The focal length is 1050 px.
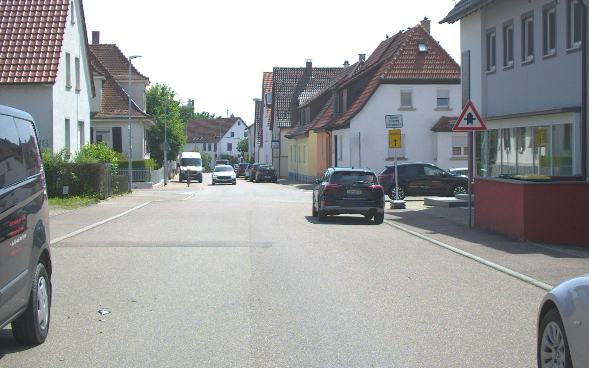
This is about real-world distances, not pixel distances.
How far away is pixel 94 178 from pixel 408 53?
1079 inches

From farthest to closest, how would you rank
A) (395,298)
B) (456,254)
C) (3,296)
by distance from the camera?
(456,254)
(395,298)
(3,296)

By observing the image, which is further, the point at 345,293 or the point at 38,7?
the point at 38,7

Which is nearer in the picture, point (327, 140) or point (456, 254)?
point (456, 254)

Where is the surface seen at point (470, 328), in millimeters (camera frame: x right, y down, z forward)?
(1718, 1425, 10167)

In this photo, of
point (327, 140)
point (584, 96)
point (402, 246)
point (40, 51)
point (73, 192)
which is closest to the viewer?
point (402, 246)

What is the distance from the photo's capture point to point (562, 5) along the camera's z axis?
27.8 meters

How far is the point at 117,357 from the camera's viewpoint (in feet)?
27.4

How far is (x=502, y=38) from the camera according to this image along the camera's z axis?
34105 millimetres

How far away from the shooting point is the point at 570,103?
27185 mm

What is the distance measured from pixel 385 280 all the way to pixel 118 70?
59.2m

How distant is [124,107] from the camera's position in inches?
2659

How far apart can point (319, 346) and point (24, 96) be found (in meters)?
32.6

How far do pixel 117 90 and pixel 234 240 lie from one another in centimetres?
4869

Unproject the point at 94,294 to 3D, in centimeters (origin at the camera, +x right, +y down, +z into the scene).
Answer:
(-236, 135, 1252)

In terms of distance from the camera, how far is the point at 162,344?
29.2 feet

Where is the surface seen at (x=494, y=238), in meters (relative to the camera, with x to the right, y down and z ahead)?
(4.27, 1.22, 22.30)

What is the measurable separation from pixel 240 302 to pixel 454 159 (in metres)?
48.5

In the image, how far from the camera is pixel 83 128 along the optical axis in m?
44.5

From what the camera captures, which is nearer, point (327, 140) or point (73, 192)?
point (73, 192)

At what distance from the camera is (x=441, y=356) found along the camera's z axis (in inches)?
337

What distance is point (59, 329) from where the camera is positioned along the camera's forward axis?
9.61 metres

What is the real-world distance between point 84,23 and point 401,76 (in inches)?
821
